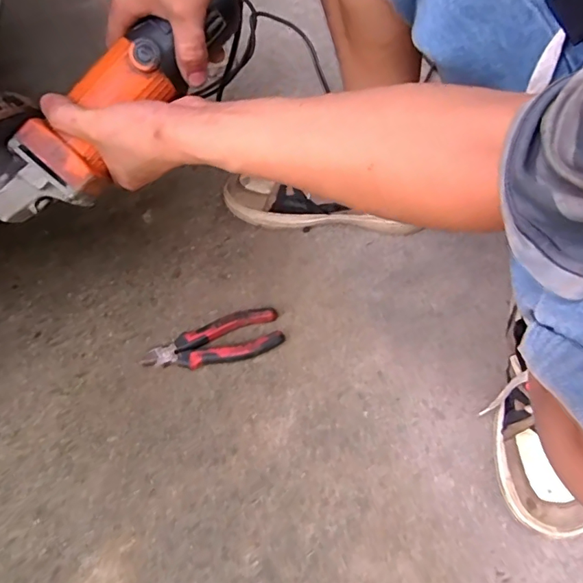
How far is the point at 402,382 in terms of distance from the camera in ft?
1.691

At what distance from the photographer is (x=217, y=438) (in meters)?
0.496

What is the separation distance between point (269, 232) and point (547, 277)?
465 mm

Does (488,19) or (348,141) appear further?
(488,19)

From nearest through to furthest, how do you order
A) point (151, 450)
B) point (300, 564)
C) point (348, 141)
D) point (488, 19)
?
point (348, 141)
point (488, 19)
point (300, 564)
point (151, 450)

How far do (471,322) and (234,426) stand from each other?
0.300 m

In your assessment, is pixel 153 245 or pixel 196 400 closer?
pixel 196 400

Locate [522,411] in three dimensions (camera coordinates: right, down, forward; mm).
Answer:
(217, 112, 440)

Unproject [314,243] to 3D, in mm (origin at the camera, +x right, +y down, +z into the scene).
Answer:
(31, -64, 625)

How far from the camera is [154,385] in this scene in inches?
20.84

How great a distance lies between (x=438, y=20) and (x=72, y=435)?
517 millimetres

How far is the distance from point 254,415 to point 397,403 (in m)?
0.155

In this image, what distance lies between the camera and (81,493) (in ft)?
1.542

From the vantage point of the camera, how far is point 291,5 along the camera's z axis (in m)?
0.983

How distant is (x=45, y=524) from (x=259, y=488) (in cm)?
21.0

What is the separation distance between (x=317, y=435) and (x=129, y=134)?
33.9cm

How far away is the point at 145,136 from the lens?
343mm

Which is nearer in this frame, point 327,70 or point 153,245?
point 153,245

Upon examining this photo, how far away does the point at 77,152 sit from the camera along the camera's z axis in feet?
1.178

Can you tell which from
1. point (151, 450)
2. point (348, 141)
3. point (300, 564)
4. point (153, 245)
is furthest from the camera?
point (153, 245)

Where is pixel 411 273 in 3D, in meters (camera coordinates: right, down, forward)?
(0.153, -0.023, 0.595)

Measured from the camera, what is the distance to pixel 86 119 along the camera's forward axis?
13.16 inches

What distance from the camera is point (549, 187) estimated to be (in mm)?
215
